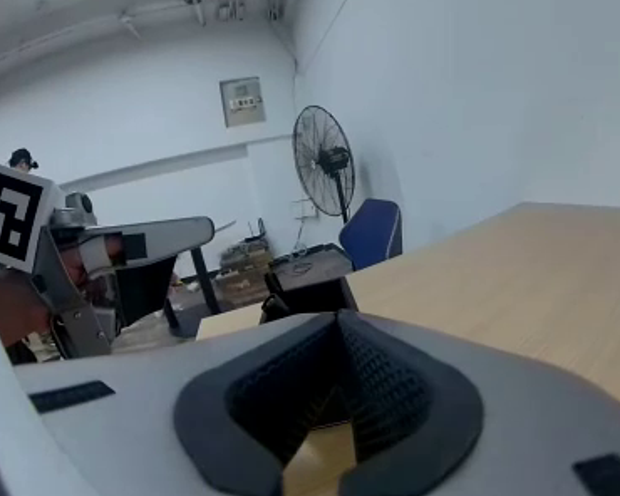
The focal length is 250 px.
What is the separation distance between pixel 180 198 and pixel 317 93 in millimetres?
1924

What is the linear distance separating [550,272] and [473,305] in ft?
0.527

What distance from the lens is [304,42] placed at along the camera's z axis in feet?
6.821

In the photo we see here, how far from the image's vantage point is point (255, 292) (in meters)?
2.442

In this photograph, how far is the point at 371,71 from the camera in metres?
1.254

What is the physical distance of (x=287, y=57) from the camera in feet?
8.268

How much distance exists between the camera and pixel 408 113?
110.4 cm

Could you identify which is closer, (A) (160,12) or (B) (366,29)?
(B) (366,29)

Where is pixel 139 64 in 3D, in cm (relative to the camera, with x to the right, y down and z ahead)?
(-206.5, -197.9, 218.1)

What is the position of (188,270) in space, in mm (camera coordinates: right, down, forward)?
(-1457, 308, 3006)

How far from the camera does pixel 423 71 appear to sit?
2.926 feet

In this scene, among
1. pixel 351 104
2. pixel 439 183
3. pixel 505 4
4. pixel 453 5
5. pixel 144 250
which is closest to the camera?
pixel 144 250

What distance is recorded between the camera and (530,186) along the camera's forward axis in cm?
65.2

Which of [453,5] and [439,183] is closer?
[453,5]

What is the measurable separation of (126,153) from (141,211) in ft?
2.257

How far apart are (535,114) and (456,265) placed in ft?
1.960

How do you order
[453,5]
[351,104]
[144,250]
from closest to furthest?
[144,250]
[453,5]
[351,104]

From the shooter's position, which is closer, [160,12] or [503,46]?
[503,46]

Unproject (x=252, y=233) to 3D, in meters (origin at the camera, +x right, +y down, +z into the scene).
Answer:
(-0.688, -0.157, 3.023)

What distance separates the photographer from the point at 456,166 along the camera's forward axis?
94.4 cm

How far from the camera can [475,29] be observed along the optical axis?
56.9 centimetres

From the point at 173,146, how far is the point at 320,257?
2.098m

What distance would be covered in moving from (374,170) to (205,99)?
7.155 ft
